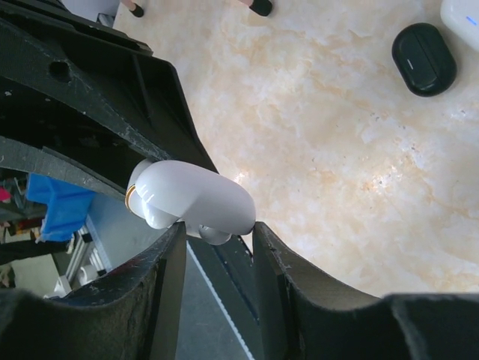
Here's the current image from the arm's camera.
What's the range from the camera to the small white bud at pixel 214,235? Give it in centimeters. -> approx. 13.3 centimeters
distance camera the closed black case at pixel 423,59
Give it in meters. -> approx. 0.280 meters
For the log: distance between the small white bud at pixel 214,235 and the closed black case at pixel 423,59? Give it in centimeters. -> approx. 26.3 centimeters
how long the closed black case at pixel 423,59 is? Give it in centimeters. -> approx. 6.6 centimeters
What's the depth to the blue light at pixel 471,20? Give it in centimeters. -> approx. 25.3 centimeters
